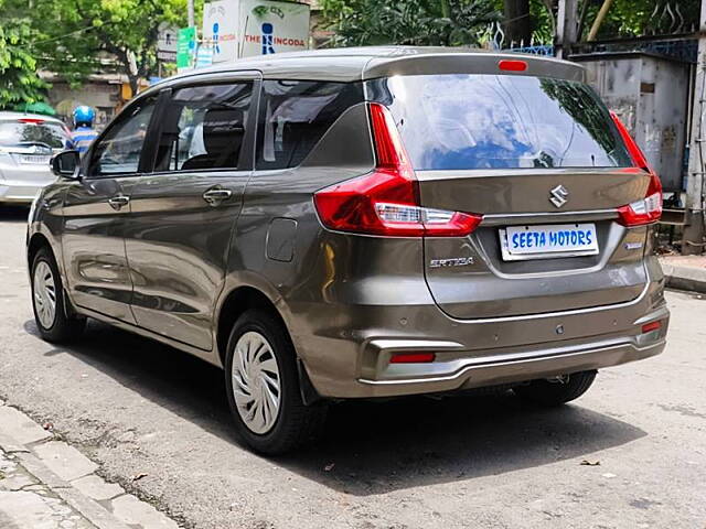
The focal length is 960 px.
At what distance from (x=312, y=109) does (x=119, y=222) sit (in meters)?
1.81

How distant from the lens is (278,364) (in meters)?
4.29

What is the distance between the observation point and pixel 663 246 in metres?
12.1

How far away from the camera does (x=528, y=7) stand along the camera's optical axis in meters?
16.2

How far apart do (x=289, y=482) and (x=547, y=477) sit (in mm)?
1138

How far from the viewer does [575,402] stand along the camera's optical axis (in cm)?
539

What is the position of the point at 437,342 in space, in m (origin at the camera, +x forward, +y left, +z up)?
(3.88, -0.34, -0.32)

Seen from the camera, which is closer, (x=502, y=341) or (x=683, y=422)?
(x=502, y=341)

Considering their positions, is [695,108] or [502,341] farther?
[695,108]

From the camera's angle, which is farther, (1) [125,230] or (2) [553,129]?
(1) [125,230]

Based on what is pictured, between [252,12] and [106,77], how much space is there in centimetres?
2844

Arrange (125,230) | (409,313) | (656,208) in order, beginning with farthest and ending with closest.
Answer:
1. (125,230)
2. (656,208)
3. (409,313)

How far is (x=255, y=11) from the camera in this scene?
69.2 ft

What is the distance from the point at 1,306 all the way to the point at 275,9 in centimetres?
1455

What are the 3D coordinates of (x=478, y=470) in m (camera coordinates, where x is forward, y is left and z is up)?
(4.31, -0.57, -0.93)

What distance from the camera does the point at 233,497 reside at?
13.2 feet

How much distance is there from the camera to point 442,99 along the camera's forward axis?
13.6 ft

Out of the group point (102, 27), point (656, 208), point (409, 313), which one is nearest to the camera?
point (409, 313)

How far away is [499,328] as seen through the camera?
4004 millimetres

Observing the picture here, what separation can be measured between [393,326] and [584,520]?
1.07m

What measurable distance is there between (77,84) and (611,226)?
37.7 metres

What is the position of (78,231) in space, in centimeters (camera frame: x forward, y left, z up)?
(621, 178, 21)

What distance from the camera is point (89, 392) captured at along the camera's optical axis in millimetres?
5691
